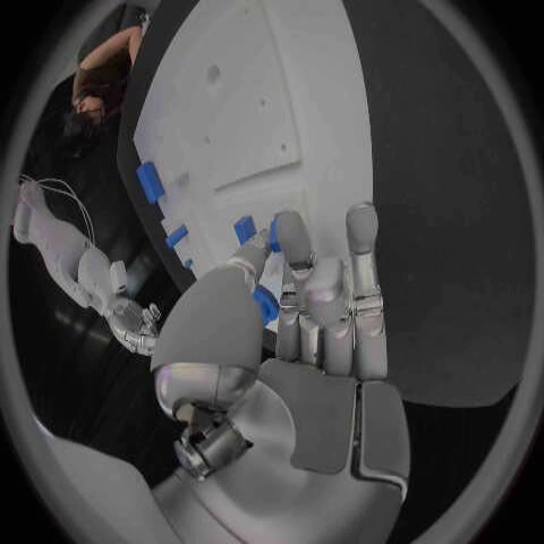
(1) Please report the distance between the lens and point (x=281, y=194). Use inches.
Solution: Approximately 4.7in
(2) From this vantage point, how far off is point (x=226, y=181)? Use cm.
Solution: Approximately 13.8cm
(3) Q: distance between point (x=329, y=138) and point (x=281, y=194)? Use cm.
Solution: Approximately 5.2cm
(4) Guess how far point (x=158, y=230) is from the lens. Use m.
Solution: Approximately 0.375m
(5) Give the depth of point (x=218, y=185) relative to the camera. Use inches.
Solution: Approximately 5.7in
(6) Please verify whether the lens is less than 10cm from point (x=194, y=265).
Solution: No
